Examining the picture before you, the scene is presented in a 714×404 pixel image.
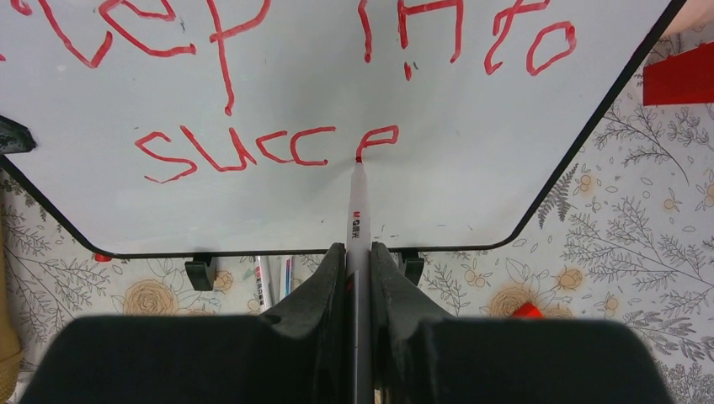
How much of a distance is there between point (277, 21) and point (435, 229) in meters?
0.17

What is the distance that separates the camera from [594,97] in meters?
0.17

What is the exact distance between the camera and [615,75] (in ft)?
0.53

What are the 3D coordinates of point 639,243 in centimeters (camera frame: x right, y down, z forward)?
(23.8, 3.2, 30.7)

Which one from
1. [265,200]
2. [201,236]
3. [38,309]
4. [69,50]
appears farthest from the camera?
[38,309]

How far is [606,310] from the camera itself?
1.012ft

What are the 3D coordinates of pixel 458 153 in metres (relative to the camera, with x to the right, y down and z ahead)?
(0.052, -0.028, 0.194)

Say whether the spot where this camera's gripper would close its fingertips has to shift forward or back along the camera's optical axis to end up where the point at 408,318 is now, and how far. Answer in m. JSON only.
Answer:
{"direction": "back", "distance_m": 0.074}

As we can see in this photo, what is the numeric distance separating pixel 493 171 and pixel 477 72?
69 mm

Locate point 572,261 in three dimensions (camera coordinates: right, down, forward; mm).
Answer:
(178, 46, 303)

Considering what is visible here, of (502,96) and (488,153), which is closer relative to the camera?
(502,96)

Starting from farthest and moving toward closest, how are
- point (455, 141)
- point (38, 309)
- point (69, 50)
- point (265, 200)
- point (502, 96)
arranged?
point (38, 309), point (265, 200), point (455, 141), point (502, 96), point (69, 50)

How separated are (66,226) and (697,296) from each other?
48.8cm

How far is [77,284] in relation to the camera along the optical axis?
273 mm

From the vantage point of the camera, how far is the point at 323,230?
243 millimetres

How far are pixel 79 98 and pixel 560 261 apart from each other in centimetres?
33.5

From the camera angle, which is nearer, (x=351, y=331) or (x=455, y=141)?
(x=351, y=331)

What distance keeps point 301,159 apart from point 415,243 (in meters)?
0.12

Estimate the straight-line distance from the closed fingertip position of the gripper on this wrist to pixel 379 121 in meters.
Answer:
0.06

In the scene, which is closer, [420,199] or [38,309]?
[420,199]

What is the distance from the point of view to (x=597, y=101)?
0.564 ft

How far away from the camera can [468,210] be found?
236mm

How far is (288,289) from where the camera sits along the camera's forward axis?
278 millimetres

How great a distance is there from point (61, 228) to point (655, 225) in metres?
0.48

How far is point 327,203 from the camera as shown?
0.722 ft

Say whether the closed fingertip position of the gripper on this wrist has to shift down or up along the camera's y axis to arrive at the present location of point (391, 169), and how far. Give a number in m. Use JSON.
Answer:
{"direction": "up", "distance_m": 0.038}

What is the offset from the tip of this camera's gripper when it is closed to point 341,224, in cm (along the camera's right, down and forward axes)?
(-1.2, -0.6, 8.9)
